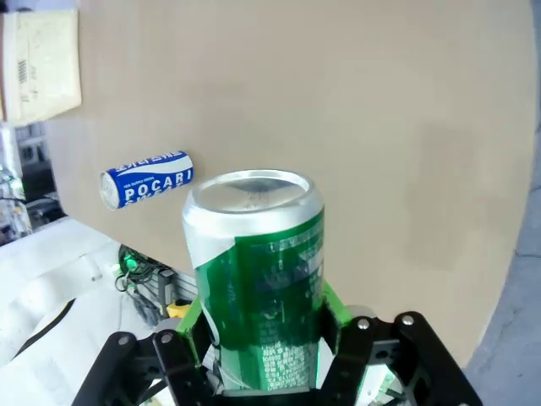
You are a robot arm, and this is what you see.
Q1. depth of the spot at x=110, y=165
A1. 0.594 meters

Q2. Is the distance from the camera to the green can @ x=257, y=288 smaller than the distance from the camera to the spot at x=129, y=96? (yes/no)
A2. Yes

Q3. Taking the spot at x=440, y=384 as the reference, how far behind it is the spot at x=203, y=313 in depth?
A3. 0.048 meters

Q4. When you look at this photo, can you tell me which of the two, the spot at x=204, y=171 or the spot at x=74, y=326, is positioned farther away from the camera that took it?
A4. The spot at x=74, y=326

Q5. How far is the spot at x=45, y=68 from me, looking through this camera?
A5. 0.494 meters

Q6. I need the actual distance from the spot at x=129, y=96 to the green can @ x=257, y=288, not the on-screen one.
A6. 0.510 meters

